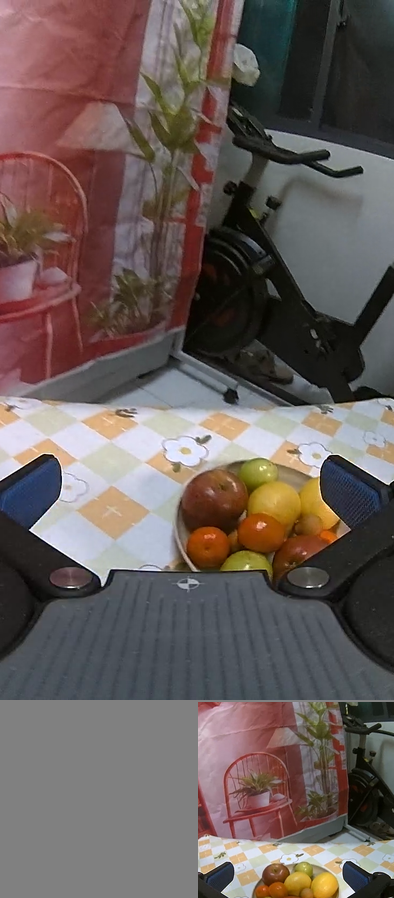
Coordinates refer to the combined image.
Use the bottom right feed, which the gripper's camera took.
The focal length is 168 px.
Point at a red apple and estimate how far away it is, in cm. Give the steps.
Pixel: (275, 874)
Edge pixels: (261, 876), (289, 870)
Apparent size = √((289 − 261)² + (876 − 870)²) = 29 px
Physical size ≈ 6.5 cm
Distance from the camera = focal length × physical size / apparent size = 168 × 6.5 / 29 = 37.7 cm
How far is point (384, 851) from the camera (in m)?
0.445
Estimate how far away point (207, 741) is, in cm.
74.8
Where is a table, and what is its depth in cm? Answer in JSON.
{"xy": [385, 853], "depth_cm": 43.6}
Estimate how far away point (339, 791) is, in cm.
124.6
